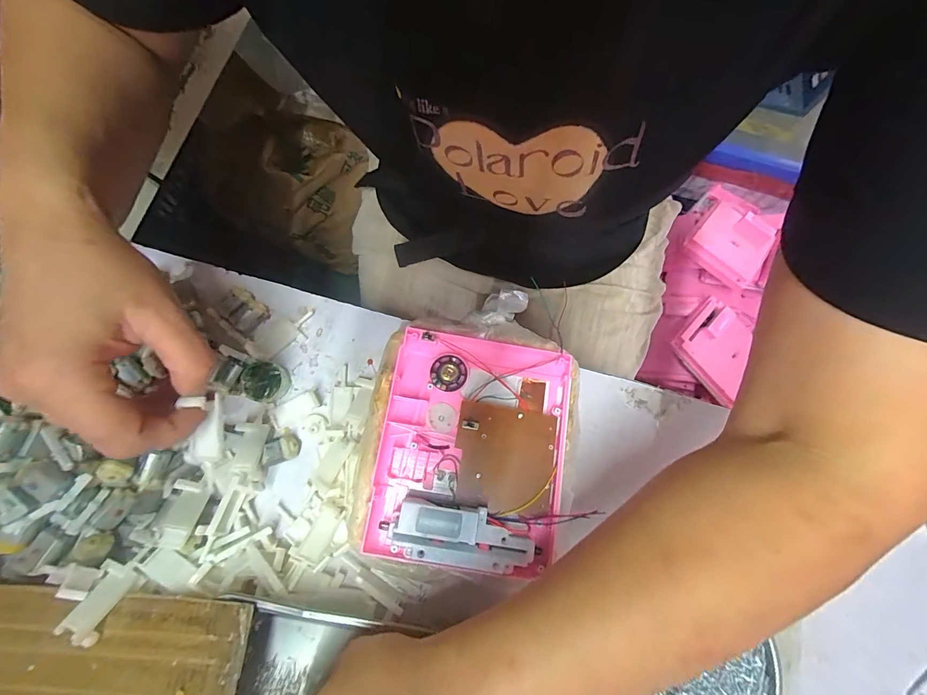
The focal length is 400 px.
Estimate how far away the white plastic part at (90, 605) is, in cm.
25.2
